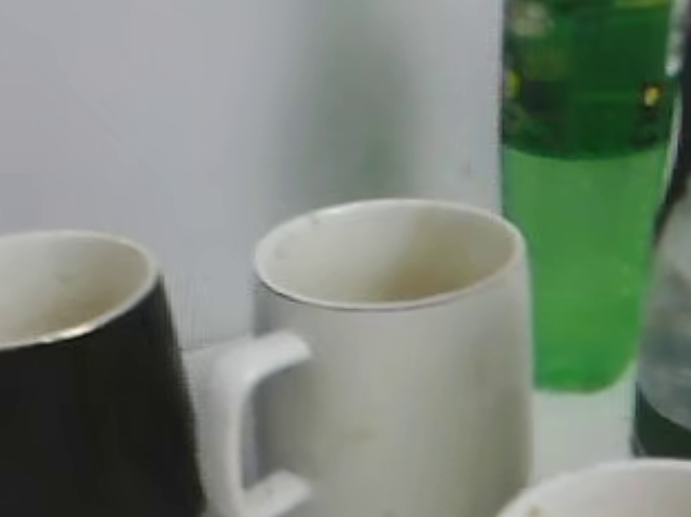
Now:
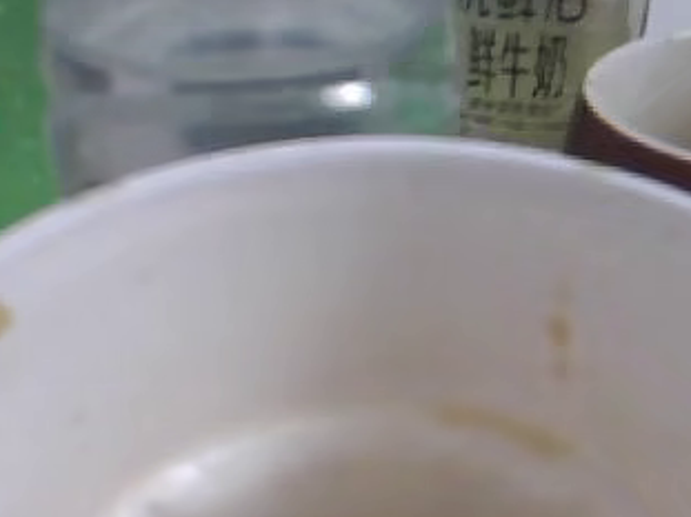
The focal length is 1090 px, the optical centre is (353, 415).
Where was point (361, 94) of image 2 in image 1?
out of view
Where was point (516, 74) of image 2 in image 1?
out of view
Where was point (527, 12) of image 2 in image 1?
out of view
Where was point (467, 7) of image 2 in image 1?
out of view
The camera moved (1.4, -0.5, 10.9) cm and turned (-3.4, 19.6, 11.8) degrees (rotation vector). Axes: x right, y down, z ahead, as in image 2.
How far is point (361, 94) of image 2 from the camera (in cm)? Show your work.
Same point in image 1: out of view, so can't triangulate
Depth ≈ 13.9 cm
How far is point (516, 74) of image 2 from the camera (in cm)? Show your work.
Same point in image 1: out of view, so can't triangulate
Depth ≈ 27.3 cm
